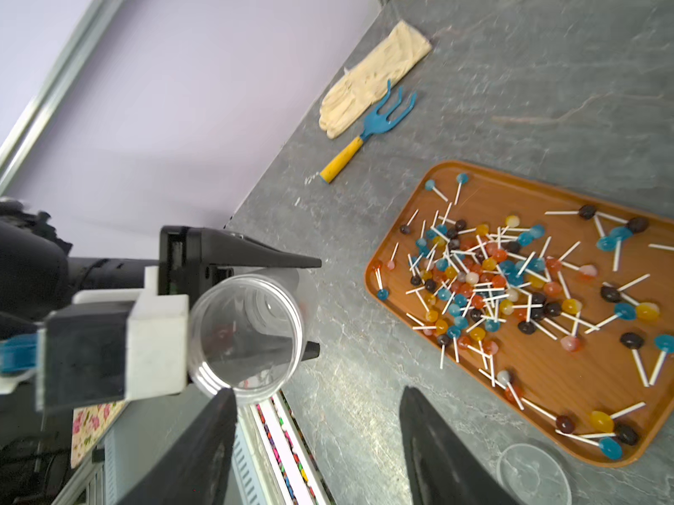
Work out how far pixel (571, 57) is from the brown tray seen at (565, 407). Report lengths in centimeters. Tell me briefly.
Somewhere around 41.0 centimetres.

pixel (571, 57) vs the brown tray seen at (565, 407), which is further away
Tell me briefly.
Pixel (571, 57) is the farther one.

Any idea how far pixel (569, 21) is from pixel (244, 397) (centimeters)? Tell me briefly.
Roughly 59.7 centimetres.

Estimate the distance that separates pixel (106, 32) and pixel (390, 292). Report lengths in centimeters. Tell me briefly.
Approximately 61.8 centimetres.

